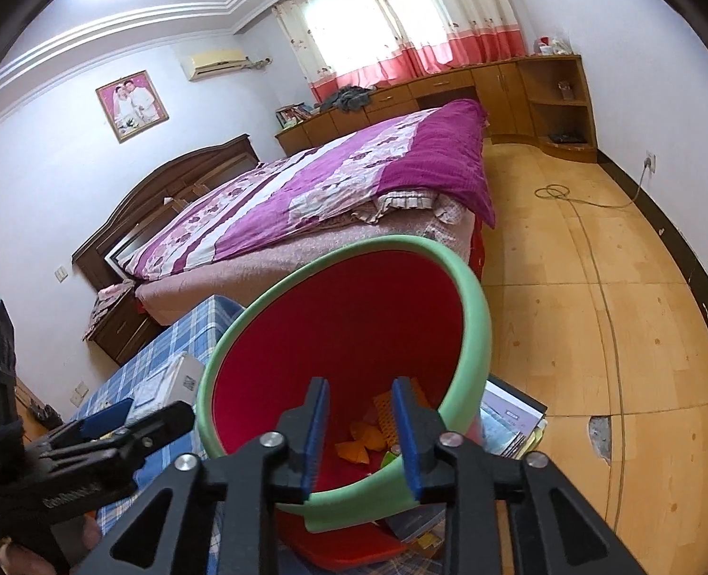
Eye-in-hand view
Q: How far does the camera sit from the spot at (199,329) (inches)?
A: approx. 15.3 inches
Q: Range to the spot at (391,73) (inches)?
A: approx. 97.8 inches
Q: Estimate, in the real 3D scene, the distance from the spot at (380,493) to the spot at (440,262). (Unit: inches)
A: approx. 6.3 inches
Q: How far does the camera sit from the spot at (542,431) (inches)?
A: approx. 11.8 inches
Q: how far is it the spot at (542,431) to the spot at (199,329)
(Unit: inches)
A: approx. 20.3 inches
Q: The spot at (380,493) is how far from the camera (inches)?
A: approx. 4.7 inches
Q: How far is the spot at (295,211) from where the picture was taken (inches)?
A: approx. 30.3 inches
